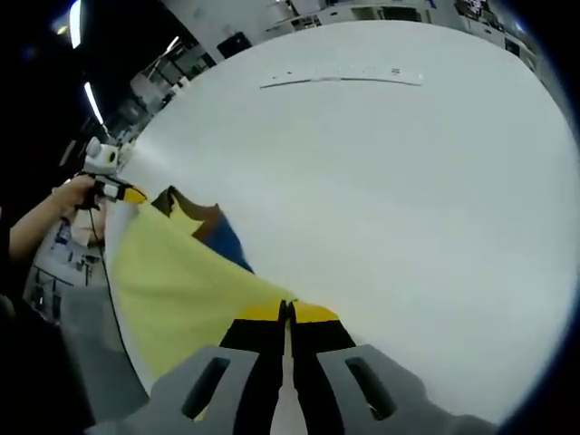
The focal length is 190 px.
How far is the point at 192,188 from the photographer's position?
0.252 meters

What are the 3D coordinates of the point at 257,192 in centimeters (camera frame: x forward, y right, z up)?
(18.7, -2.9, 2.4)

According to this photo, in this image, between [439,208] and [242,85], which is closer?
[439,208]

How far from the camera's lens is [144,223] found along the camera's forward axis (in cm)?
27.4

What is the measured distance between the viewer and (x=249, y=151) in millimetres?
225

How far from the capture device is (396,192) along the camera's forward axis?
0.412ft

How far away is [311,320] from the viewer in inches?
3.32

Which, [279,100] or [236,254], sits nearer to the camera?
[236,254]

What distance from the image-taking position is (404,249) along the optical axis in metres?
0.107

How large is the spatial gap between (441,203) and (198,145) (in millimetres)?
370

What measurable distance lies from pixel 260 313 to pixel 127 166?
1.209 meters

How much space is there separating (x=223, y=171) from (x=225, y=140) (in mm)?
72

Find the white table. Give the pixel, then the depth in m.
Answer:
(408,208), 0.117 m

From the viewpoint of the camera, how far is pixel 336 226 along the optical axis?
0.137 meters

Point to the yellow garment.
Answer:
[172, 281]

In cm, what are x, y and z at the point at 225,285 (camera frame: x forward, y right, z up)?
(15.0, -5.3, -5.8)

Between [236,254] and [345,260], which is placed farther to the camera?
[236,254]

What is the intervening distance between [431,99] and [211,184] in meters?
0.293

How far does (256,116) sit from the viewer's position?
0.264 meters
